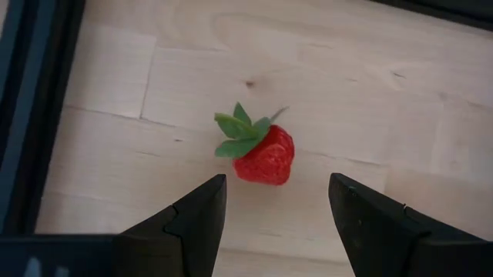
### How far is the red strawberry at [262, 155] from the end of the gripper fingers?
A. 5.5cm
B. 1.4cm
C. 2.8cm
B

